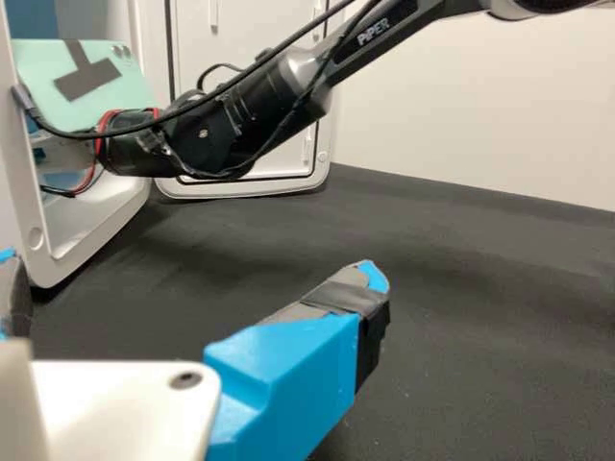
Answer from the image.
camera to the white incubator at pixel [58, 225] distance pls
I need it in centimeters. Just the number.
41.5
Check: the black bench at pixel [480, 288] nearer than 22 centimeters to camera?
No
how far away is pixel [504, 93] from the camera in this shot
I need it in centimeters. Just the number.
67.5
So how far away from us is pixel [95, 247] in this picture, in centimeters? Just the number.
41.9
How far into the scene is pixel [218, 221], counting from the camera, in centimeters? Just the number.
53.7
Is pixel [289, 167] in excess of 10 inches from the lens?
Yes
